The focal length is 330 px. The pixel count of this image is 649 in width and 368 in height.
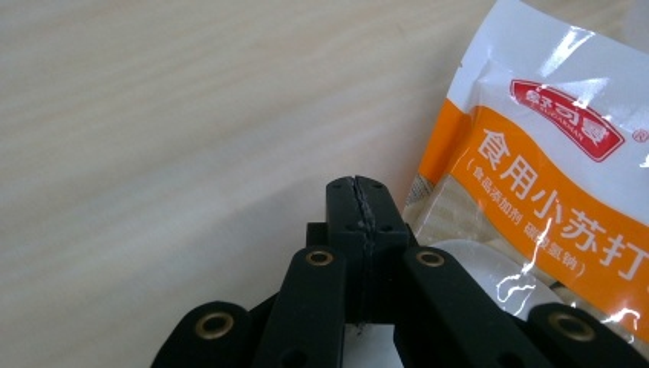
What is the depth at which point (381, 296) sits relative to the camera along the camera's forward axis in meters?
0.081

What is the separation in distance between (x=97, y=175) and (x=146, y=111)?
3.5 centimetres

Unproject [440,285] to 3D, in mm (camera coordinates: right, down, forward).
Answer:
(22, 19, 64)

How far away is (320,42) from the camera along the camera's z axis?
17.1 centimetres

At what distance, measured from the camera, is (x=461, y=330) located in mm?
52

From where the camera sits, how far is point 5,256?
0.124 meters

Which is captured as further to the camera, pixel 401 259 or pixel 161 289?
pixel 161 289

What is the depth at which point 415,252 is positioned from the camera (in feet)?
0.248

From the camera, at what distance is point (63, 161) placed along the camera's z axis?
13.9 centimetres

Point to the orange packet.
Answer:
(551, 192)

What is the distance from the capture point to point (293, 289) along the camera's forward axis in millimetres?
63

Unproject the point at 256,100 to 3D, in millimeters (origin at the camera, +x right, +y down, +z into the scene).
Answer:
(-32, -39, 156)

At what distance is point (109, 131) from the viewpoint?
0.145 metres

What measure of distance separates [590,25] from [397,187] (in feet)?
0.515

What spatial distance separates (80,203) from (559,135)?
202 millimetres

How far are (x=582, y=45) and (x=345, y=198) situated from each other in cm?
14.6

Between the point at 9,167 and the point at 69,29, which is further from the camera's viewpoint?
the point at 69,29
